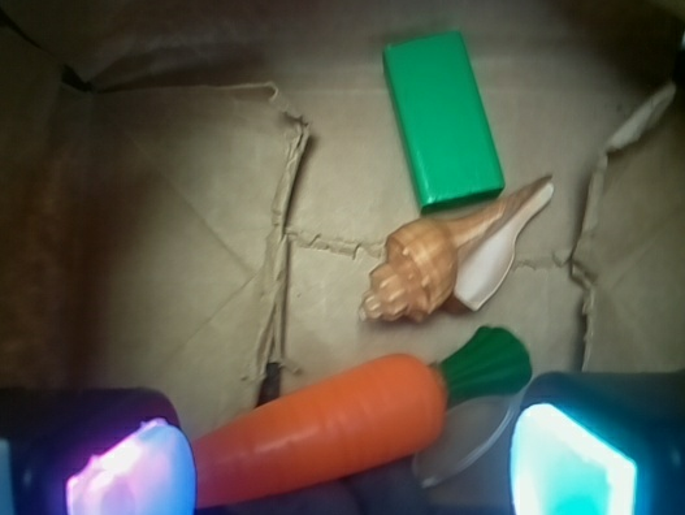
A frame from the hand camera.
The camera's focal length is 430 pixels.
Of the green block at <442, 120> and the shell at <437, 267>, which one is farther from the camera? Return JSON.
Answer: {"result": "green block"}
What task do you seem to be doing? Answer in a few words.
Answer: Picking items from a box
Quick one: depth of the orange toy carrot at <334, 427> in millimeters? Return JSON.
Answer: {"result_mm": 114}
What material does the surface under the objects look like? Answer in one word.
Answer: Cardboard
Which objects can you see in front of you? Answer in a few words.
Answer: Green block, seashell, toy carrot, clear rounded item
